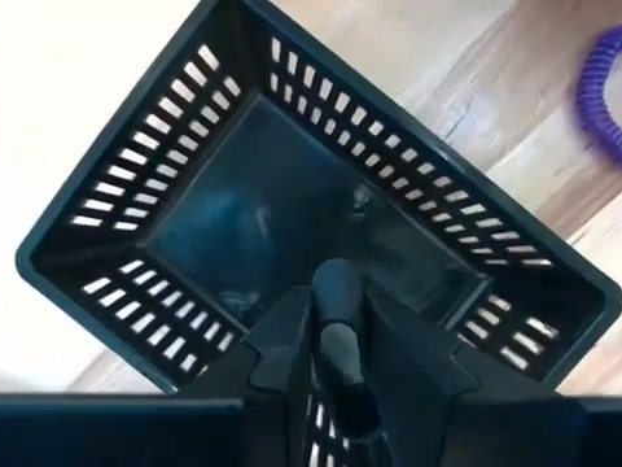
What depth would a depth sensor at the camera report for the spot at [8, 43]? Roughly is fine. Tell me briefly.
That's 175 millimeters.
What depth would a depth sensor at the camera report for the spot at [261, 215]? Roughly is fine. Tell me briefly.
That's 177 millimeters.
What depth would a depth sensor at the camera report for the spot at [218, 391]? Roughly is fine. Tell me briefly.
That's 57 millimeters.
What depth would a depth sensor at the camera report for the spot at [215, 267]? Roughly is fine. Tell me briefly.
That's 178 millimeters.
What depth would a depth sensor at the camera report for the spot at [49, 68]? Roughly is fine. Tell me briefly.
That's 176 millimeters.
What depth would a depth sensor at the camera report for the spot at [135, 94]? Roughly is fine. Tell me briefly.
That's 124 millimeters.
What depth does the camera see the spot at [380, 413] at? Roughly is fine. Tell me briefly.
Roughly 87 millimeters.
